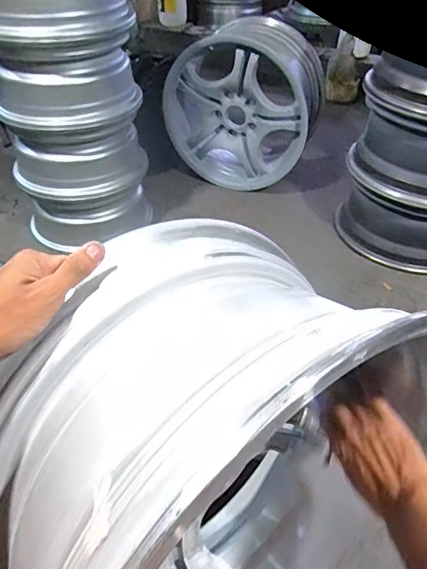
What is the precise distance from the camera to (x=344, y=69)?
2037 mm

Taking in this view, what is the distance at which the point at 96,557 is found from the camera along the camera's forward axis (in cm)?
22.2

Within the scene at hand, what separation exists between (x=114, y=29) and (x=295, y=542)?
1054mm

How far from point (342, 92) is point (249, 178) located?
94.7cm

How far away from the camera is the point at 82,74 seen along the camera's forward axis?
1.052 metres

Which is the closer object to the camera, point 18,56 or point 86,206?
point 18,56

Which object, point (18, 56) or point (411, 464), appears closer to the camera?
point (411, 464)

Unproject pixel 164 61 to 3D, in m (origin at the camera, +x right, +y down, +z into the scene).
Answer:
(-0.185, -0.834, 1.690)

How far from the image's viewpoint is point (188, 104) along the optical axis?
4.656 ft

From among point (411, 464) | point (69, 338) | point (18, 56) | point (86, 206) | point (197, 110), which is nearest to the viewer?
point (69, 338)

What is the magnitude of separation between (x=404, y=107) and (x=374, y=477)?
897 millimetres

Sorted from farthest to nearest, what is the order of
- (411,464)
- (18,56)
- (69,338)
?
(18,56) → (411,464) → (69,338)

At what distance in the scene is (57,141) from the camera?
1.131m

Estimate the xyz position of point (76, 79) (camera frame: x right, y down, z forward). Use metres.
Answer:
(-0.320, -0.480, 1.057)

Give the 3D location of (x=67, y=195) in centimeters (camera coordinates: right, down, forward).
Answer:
(-39.8, -24.2, 122.7)

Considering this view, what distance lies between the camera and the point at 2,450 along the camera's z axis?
0.334m

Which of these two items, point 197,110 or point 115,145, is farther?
point 197,110

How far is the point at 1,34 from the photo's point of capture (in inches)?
37.59

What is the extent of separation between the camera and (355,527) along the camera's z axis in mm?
545

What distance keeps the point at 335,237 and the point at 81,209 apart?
0.728 meters

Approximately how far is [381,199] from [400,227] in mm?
91

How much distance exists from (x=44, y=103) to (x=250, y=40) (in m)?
0.583

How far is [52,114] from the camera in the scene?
1.094 meters
